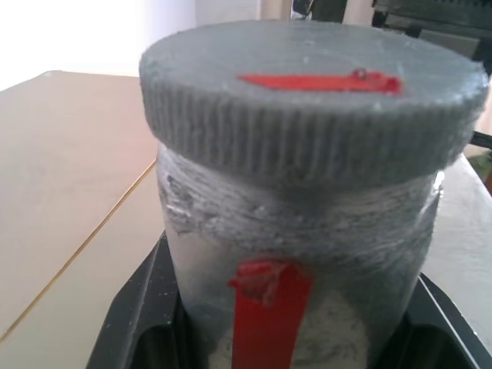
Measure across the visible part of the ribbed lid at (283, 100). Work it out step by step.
Real size ≈ 5.1 cm
Opposite edges: (142, 88), (476, 118)
Size in the image = sqrt((476 - 142)^2 + (118 - 88)^2) = 335 px
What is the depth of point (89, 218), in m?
0.344
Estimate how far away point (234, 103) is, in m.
0.047
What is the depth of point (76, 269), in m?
0.288
